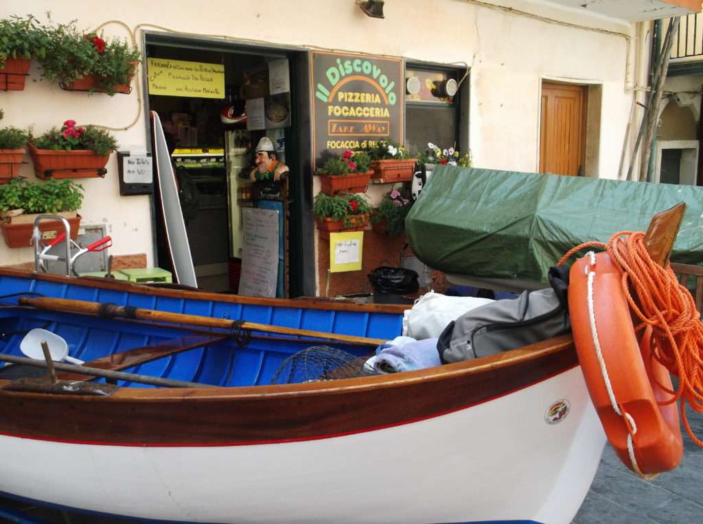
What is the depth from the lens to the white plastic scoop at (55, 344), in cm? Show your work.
Opposite edges: (22, 354), (83, 361)
Real span across the line of sight: about 37.3 cm
Span in pixels = sqrt((83 - 22)^2 + (361 - 354)^2) = 61 px
Focal length: about 690 px
Distance from the camera = focal length * real span / span in pixels = 690 * 37.3 / 61 = 421.9 cm
